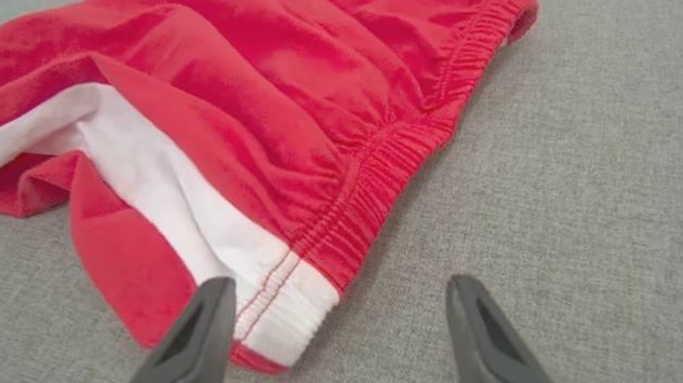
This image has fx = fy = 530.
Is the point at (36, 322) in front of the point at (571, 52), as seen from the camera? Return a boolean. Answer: True
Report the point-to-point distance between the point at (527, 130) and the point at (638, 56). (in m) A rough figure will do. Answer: 0.07 m
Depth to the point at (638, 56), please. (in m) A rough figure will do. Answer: 0.22 m
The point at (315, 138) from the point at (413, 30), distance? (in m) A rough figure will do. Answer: 0.09 m
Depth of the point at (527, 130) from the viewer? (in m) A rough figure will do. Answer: 0.19 m
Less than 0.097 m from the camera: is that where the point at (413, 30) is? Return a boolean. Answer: False
